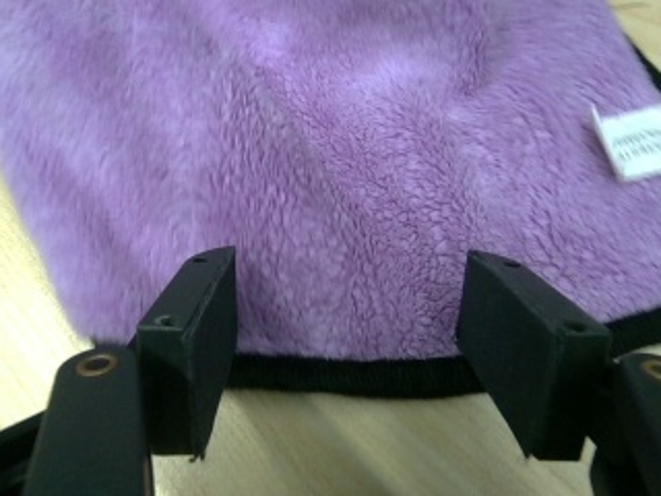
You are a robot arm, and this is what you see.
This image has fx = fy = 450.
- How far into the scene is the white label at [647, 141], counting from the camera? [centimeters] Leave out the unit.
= 10.9
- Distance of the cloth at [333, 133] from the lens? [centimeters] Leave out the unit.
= 11.0
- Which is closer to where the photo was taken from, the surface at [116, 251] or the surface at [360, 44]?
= surface at [116, 251]
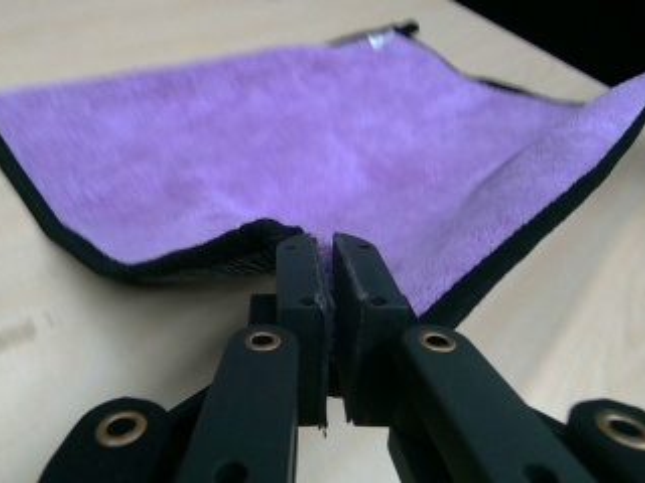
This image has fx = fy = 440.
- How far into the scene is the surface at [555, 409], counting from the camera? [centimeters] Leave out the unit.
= 22.3
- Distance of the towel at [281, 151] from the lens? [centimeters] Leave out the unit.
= 27.3
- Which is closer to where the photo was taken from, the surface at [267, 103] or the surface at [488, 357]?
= surface at [488, 357]
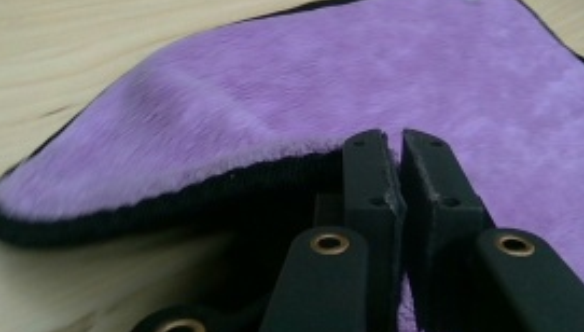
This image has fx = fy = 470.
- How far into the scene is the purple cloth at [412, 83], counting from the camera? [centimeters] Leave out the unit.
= 25.8
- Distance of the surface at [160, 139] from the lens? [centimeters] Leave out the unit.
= 18.2
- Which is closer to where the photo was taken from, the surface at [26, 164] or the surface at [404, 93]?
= surface at [26, 164]
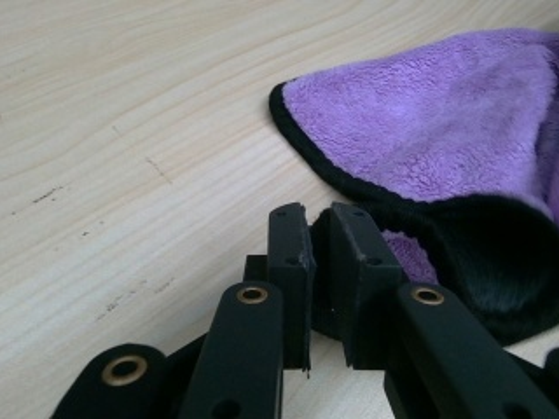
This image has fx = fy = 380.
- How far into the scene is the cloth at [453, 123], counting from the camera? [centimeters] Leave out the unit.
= 21.5
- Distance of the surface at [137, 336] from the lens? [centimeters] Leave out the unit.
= 13.8
